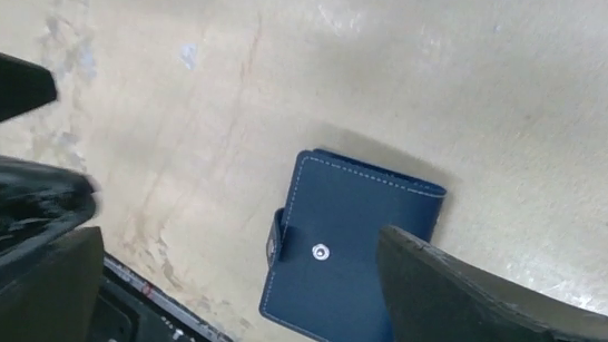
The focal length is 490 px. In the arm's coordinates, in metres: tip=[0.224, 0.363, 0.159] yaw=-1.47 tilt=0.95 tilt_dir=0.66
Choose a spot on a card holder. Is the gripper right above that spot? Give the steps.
Card holder: at (351, 197)
Where the gripper would land: (380, 198)
Gap right in the image ≈ -0.014 m
Gap up in the image ≈ -0.002 m
Image right, in the arm's axes = (cos(yaw), sin(yaw)) = (cos(-1.47), sin(-1.47)) = (0.101, -0.995)
Image up, in the arm's axes = (-sin(yaw), cos(yaw)) = (0.995, 0.101)
Move = gap right × image right + gap up × image up = -0.014 × (0.101, -0.995) + (-0.002) × (0.995, 0.101) = (-0.003, 0.014) m
New position = tip + move = (0.224, 0.363) + (-0.003, 0.014) = (0.221, 0.377) m
Length of the move = √((-0.003)² + 0.014²) = 0.014 m
Lined up (within 0.02 m)? 0.014 < 0.02, so yes
